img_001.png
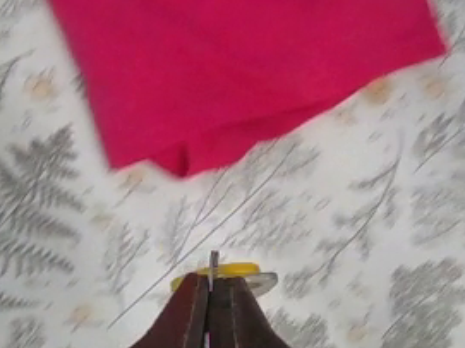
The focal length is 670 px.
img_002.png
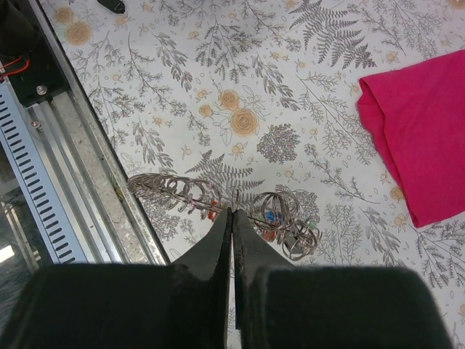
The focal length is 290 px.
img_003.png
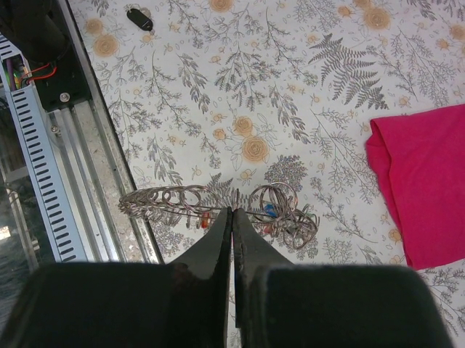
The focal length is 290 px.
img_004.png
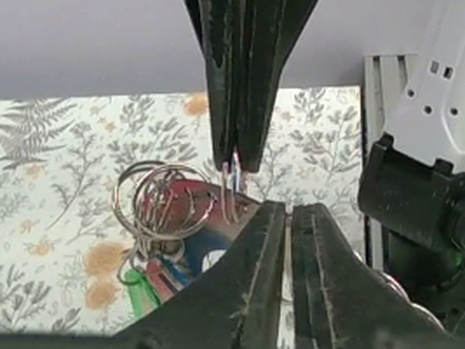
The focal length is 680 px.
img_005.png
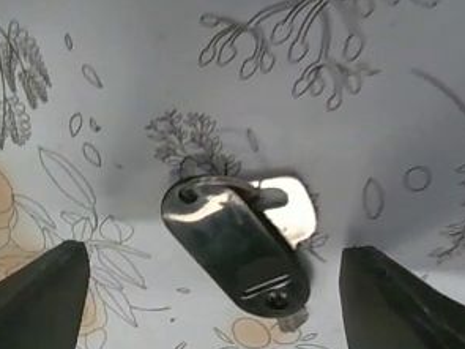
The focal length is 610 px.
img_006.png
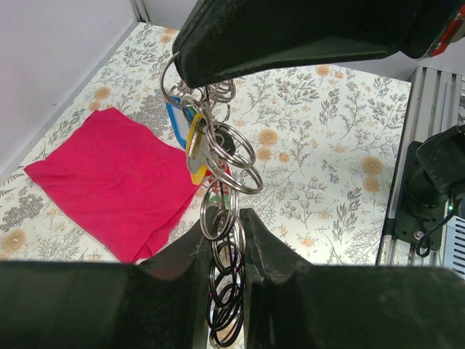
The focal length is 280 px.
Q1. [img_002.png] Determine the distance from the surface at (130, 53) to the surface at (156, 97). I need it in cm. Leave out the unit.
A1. 8.2

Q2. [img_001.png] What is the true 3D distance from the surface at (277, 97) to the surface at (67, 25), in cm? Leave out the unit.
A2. 13.5

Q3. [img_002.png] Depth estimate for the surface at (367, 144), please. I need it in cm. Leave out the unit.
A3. 40.9

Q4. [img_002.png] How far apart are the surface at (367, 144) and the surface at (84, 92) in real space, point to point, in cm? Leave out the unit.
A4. 42.4

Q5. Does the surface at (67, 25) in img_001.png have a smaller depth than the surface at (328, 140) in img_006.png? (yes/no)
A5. Yes

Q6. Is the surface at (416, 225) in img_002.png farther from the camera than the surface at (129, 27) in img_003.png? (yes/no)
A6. No

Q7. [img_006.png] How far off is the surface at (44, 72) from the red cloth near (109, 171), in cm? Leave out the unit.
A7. 28.3

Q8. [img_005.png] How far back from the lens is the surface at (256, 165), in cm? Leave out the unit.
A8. 14.3

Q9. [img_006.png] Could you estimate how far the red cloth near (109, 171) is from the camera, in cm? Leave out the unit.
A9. 53.8

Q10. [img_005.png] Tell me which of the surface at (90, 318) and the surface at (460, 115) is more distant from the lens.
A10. surface at (90, 318)

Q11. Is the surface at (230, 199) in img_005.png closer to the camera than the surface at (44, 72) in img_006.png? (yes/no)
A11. Yes

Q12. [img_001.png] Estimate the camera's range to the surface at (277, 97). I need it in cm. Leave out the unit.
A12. 41.0

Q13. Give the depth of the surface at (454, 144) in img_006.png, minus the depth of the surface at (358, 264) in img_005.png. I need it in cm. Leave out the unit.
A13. 23.2

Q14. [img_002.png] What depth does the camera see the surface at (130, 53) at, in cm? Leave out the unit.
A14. 42.8

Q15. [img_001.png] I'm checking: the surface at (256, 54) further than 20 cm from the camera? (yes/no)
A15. Yes

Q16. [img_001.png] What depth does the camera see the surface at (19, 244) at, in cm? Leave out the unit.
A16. 40.1

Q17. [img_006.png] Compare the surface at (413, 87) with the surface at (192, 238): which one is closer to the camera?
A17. surface at (192, 238)

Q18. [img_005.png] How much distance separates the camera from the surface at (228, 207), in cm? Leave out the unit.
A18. 14.6

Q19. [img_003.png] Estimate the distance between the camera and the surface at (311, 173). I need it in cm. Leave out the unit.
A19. 42.1

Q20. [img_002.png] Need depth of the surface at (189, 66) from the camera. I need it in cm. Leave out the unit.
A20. 42.6

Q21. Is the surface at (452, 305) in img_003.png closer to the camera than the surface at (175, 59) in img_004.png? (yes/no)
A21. Yes

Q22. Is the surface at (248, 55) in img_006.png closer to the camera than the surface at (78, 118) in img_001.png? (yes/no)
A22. Yes

